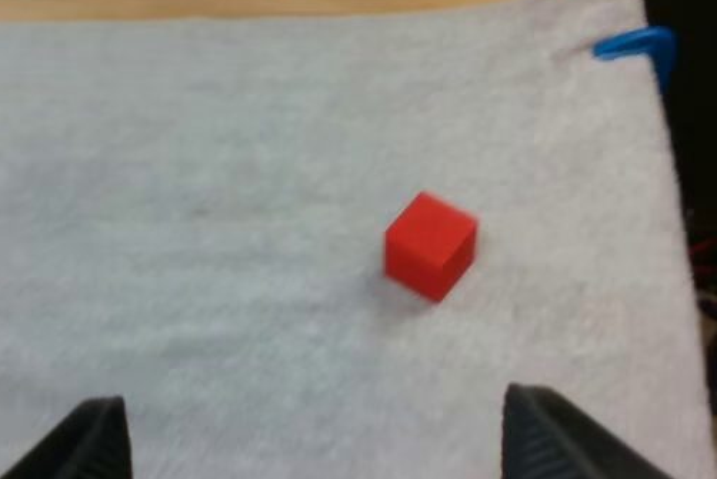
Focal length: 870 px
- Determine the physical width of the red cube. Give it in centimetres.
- ~5.3 centimetres
